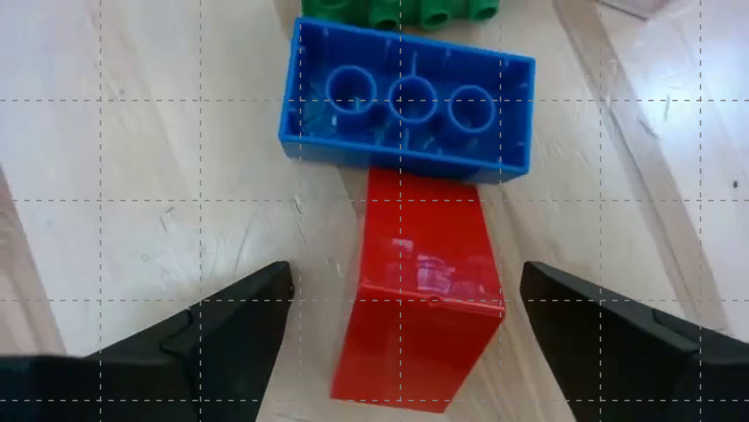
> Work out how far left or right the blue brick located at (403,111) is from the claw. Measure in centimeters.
left: 0.3 centimeters
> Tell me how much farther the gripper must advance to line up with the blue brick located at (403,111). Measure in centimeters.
around 0.7 centimeters
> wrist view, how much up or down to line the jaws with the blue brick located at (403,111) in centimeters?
up: 4.7 centimeters
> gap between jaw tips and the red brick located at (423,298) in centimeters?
around 3.3 centimeters
